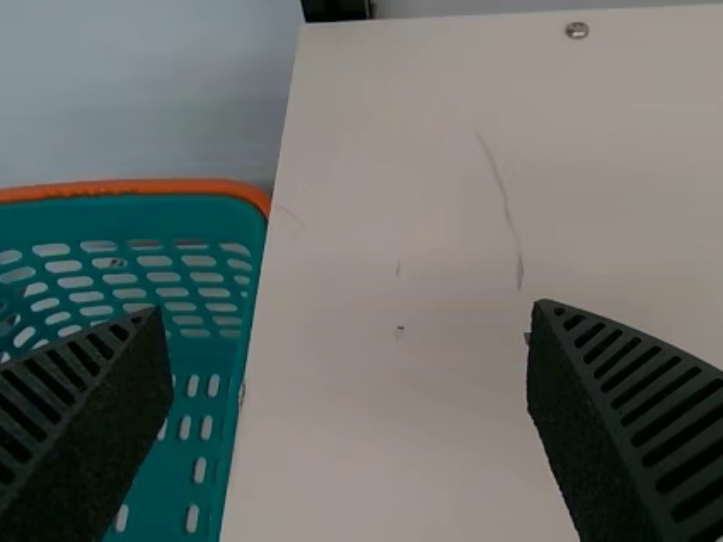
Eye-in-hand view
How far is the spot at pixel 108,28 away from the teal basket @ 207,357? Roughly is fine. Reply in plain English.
~0.26 m

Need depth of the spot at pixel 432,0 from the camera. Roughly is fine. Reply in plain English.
0.46 m, roughly.

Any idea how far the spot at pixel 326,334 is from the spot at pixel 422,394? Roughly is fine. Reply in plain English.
About 0.05 m.

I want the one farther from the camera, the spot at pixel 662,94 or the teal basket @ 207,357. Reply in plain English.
The teal basket @ 207,357 is the more distant one.

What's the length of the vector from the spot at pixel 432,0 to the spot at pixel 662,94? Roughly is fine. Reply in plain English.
approx 0.17 m

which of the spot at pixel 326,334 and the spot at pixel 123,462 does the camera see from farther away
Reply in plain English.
The spot at pixel 326,334 is further.

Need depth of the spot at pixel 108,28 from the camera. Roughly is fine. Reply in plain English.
Maybe 0.50 m.

